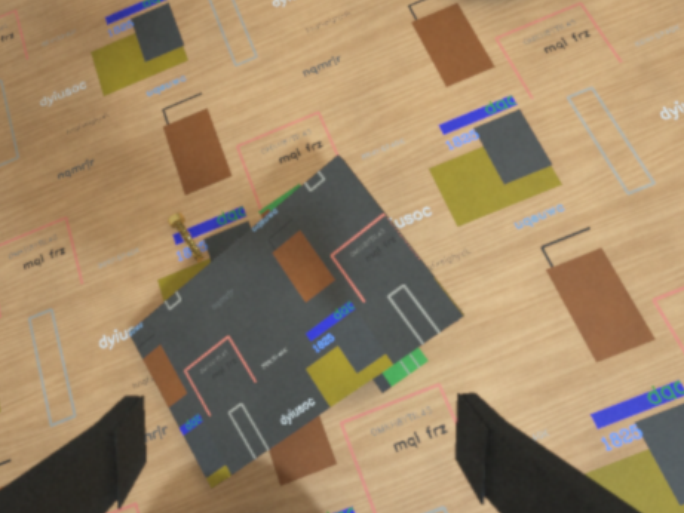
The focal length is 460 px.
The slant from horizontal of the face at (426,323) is 16 degrees.
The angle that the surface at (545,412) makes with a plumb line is 90 degrees.
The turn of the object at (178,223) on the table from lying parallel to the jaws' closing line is 57 degrees.
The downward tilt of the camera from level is 78 degrees.
